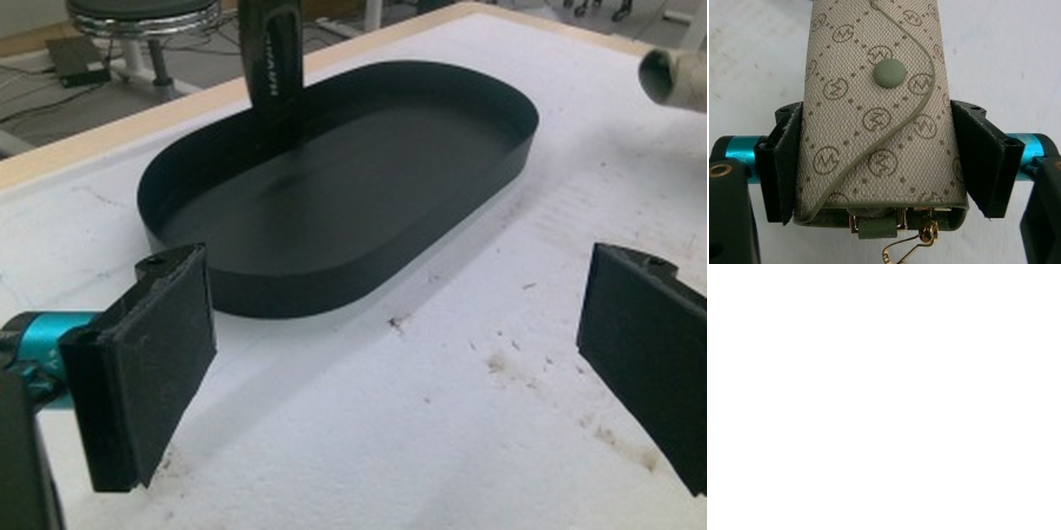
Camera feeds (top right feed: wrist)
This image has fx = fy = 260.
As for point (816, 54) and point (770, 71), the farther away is point (770, 71).
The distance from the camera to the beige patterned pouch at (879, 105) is 9cm.
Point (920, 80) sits 9cm from the camera.
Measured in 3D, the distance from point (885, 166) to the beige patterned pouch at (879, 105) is 2cm.
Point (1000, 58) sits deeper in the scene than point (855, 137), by 12cm.
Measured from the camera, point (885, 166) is 8cm away.
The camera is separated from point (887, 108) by 9cm.
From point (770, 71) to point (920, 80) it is 12cm.
